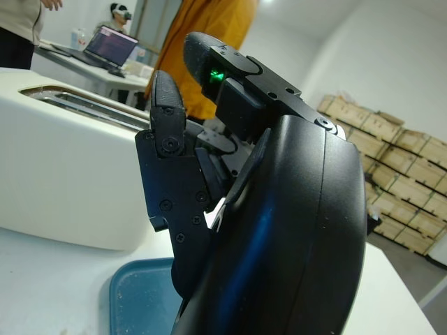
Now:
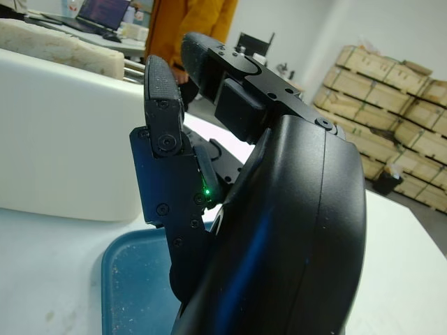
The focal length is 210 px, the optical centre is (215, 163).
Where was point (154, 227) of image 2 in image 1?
[153, 258]
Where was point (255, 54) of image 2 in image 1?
hidden
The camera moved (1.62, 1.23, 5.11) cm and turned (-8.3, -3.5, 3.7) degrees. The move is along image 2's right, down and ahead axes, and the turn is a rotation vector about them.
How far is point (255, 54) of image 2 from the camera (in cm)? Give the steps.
In image 1: hidden, so can't triangulate
Estimated depth ≈ 356.6 cm
